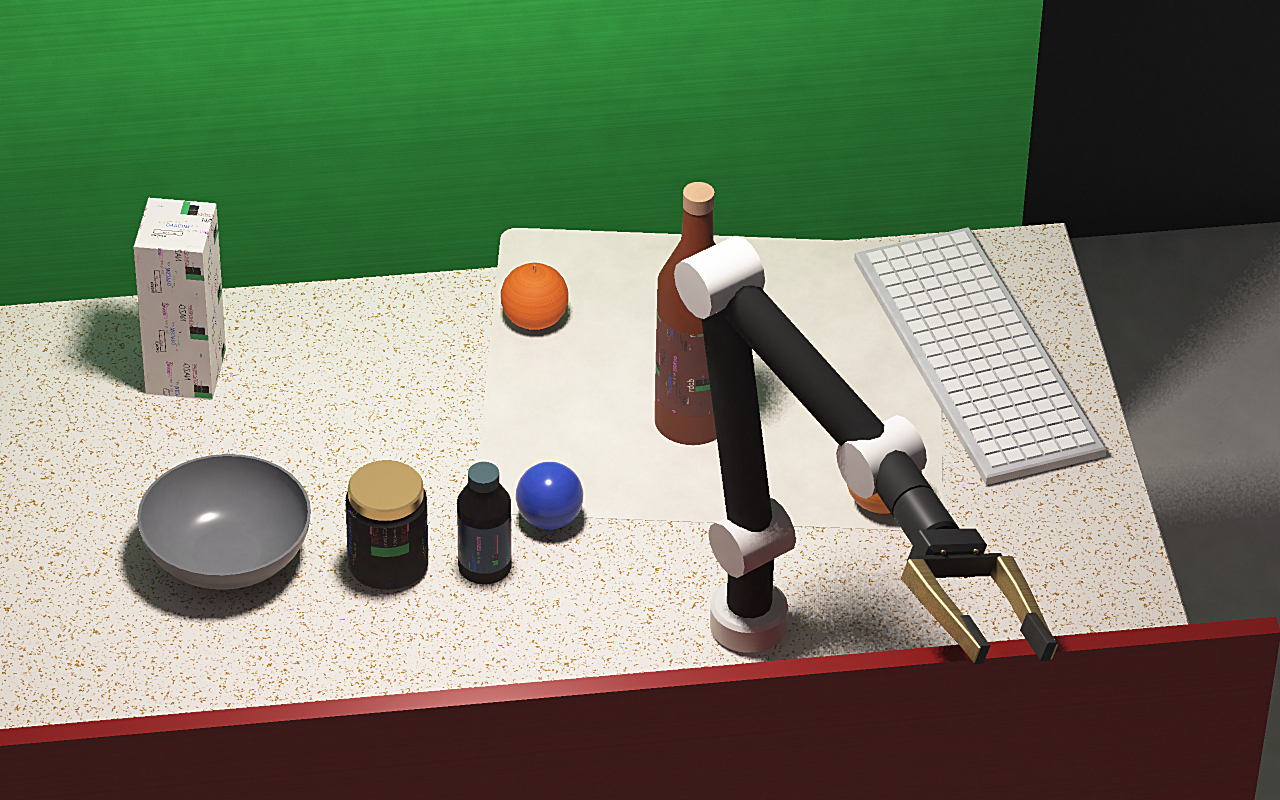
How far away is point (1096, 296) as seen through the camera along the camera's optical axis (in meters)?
5.725

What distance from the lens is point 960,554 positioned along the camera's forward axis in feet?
13.133

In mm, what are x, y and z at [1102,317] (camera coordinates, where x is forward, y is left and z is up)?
(5696, -585, 104)

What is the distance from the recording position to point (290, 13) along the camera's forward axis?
4.719 m

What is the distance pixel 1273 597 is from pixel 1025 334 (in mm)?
854

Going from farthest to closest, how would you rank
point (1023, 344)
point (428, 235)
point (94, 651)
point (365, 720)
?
1. point (428, 235)
2. point (1023, 344)
3. point (94, 651)
4. point (365, 720)

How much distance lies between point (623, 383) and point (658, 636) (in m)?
0.358

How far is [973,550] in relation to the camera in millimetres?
4008

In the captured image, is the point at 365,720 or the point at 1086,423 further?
the point at 1086,423

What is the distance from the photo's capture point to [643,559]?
439.6 cm

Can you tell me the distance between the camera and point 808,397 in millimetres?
4092

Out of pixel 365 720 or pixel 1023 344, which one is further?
pixel 1023 344

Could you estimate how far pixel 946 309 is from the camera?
4644 mm

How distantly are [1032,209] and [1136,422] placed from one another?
14.06 inches

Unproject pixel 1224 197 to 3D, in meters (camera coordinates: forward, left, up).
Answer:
(5.789, -0.752, 0.261)

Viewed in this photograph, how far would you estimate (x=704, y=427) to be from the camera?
4.501m

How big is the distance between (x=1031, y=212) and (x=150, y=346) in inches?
63.23

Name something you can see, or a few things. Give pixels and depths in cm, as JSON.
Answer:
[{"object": "box", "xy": [180, 298], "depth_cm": 446.4}, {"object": "bottle", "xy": [484, 526], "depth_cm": 431.4}]
